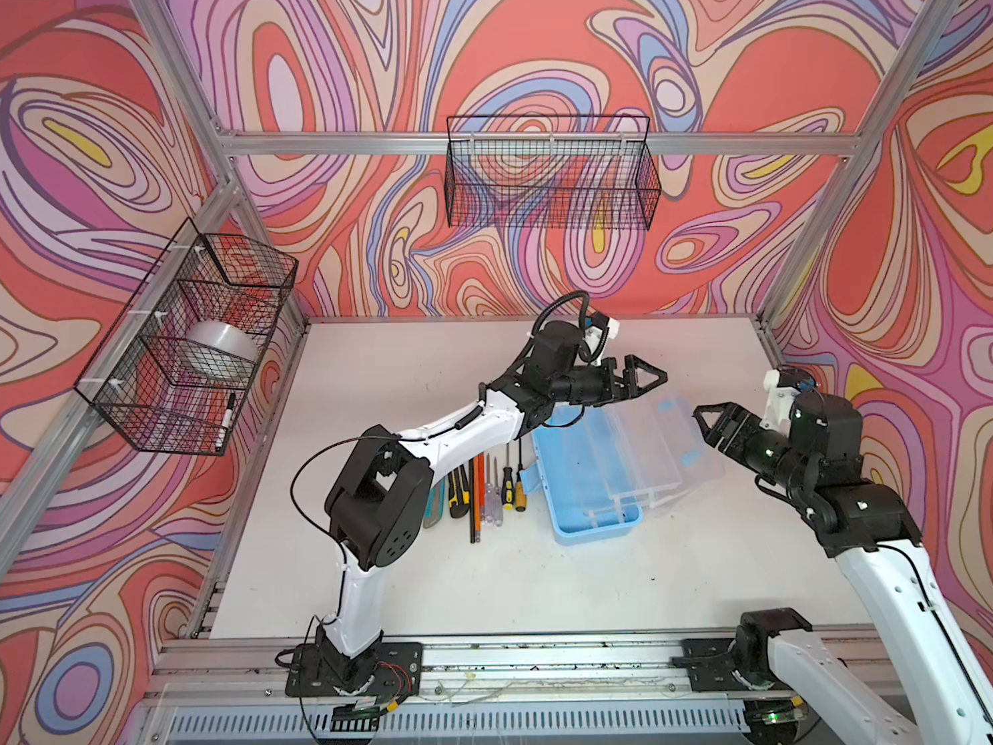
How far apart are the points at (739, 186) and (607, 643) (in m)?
0.912
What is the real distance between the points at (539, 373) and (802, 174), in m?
0.745
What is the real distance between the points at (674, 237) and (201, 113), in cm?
96.0
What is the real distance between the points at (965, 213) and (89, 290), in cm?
124.2
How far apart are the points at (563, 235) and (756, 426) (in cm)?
63.5
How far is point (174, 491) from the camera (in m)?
0.813
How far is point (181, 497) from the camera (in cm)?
82.3
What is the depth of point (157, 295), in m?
0.739
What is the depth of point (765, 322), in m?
1.279
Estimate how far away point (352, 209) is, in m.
1.048
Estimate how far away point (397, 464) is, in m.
0.544
